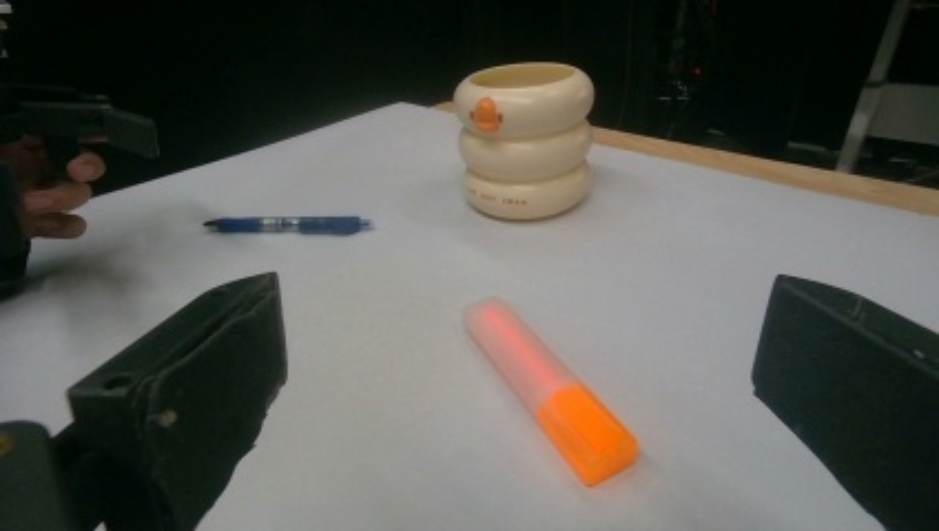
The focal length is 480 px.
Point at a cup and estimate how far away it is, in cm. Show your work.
Location: (523, 102)
Edge pixels: (459, 140), (590, 140)
Size in pixels = 590 - 459 = 131 px
Physical size ≈ 9.5 cm
Distance from the camera = focal length * physical size / size in pixels = 480 * 9.5 / 131 = 34.8 cm
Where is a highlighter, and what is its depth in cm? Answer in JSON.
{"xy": [594, 443], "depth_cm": 18.4}
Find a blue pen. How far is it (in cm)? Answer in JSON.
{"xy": [344, 226], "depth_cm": 37.8}
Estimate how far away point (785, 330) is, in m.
0.080
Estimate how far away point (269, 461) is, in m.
0.211
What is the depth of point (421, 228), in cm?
37.7
